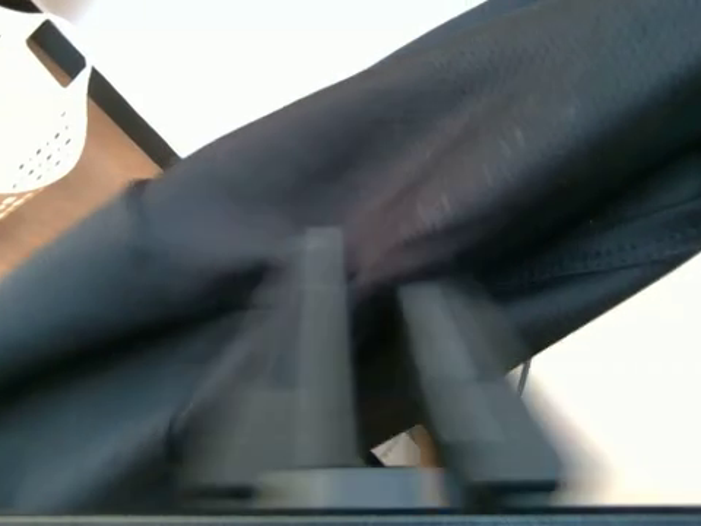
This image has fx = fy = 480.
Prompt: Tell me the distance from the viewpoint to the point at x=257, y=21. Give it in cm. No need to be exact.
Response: 122 cm.

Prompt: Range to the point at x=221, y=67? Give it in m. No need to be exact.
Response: 1.31 m.

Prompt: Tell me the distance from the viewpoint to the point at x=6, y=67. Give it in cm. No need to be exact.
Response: 92 cm.

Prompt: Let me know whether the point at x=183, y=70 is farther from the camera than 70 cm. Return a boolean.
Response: True

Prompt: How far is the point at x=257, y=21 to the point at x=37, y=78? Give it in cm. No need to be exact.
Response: 55 cm.

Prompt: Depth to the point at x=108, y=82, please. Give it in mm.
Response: 1390 mm.

